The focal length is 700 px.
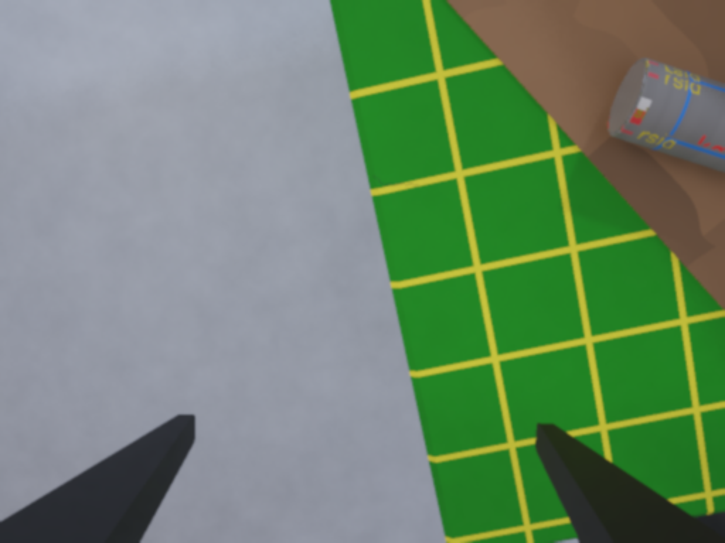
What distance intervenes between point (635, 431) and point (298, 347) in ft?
2.866

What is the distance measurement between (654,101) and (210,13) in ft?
2.974

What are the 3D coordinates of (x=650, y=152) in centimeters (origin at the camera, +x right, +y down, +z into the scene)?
(7.0, -2.9, 17.2)

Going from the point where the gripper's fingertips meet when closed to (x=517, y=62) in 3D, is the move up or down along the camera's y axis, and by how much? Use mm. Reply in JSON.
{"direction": "up", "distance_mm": 84}

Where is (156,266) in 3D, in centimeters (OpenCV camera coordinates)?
(-29.9, -0.7, 102.4)

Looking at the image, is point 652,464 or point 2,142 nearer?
point 652,464

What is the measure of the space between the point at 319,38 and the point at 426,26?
0.837 m

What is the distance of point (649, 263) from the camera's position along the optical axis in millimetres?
177

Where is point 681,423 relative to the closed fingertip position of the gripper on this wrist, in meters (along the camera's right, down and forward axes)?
(0.083, 0.006, 0.035)

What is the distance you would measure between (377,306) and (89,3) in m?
0.576

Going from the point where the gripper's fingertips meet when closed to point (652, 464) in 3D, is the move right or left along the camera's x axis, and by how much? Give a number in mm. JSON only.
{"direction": "right", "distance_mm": 76}

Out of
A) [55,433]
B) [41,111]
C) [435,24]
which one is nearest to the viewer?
[435,24]

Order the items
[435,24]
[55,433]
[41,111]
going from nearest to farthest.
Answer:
1. [435,24]
2. [41,111]
3. [55,433]

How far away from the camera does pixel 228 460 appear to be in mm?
1075

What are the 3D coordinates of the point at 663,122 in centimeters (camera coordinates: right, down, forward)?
(6.6, -3.3, 15.4)

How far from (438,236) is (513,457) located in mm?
63

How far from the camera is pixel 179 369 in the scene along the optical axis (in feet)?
3.448

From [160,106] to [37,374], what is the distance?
1.452ft

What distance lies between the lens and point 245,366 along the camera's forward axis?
1.048 metres

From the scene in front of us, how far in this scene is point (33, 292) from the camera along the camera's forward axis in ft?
3.396

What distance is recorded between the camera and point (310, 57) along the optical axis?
96.5 centimetres

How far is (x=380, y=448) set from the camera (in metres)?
1.066

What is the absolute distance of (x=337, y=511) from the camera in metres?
1.086

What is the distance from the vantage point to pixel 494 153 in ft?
0.569

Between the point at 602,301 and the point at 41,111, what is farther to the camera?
the point at 41,111

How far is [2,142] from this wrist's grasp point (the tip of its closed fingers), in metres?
1.012
